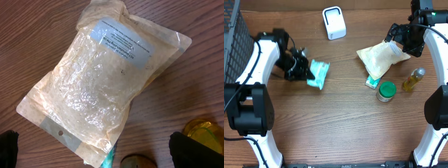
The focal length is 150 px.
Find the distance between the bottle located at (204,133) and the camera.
About 8.0 inches
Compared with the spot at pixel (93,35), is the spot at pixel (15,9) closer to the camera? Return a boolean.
False
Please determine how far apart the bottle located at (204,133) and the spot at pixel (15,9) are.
About 13.3 inches
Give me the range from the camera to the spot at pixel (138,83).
About 7.9 inches
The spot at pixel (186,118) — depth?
About 9.2 inches
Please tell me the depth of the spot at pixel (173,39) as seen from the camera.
About 8.0 inches
